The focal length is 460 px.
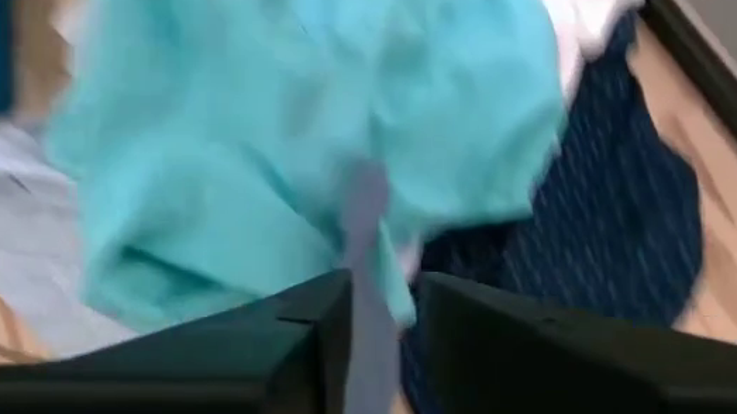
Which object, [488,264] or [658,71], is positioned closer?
[488,264]

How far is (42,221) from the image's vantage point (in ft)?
1.053

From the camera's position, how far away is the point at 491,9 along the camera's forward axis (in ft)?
1.010

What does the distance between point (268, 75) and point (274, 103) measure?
1.9cm

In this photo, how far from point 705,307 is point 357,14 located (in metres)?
0.353

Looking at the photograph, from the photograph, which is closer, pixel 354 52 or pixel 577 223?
pixel 354 52

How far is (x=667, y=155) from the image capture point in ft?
1.212

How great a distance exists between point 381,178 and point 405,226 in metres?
0.042

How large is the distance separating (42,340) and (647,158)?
1.631ft

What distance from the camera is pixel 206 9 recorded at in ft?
0.911

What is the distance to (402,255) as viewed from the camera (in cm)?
33.6

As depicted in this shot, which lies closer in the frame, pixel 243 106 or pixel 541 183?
pixel 243 106

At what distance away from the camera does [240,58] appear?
285mm

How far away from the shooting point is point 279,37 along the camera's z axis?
296mm

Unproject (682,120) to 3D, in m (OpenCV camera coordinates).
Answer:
(0.276, -0.076, 0.416)

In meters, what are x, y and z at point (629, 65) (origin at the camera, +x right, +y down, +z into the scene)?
(0.224, -0.122, 0.404)

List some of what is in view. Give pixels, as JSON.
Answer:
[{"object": "grey cloth", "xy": [368, 237]}]

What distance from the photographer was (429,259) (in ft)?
1.180
